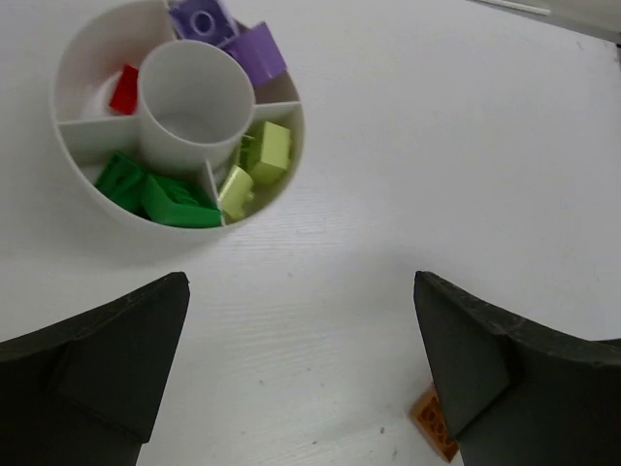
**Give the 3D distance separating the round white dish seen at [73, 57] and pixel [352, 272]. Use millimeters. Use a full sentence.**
The round white dish seen at [73, 57] and pixel [352, 272] are 271 millimeters apart.

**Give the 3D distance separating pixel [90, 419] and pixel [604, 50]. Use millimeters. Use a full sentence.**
Pixel [90, 419] and pixel [604, 50] are 843 millimeters apart.

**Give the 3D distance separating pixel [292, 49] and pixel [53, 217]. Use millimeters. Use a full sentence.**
Pixel [292, 49] and pixel [53, 217] are 262 millimeters apart.

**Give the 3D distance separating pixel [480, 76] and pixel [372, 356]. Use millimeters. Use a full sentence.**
Pixel [480, 76] and pixel [372, 356] are 383 millimeters apart.

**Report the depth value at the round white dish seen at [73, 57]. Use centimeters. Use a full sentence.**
In camera coordinates, the round white dish seen at [73, 57] has a depth of 21.8 centimeters.

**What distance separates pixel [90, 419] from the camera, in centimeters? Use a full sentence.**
Pixel [90, 419] sits 8.6 centimeters from the camera.

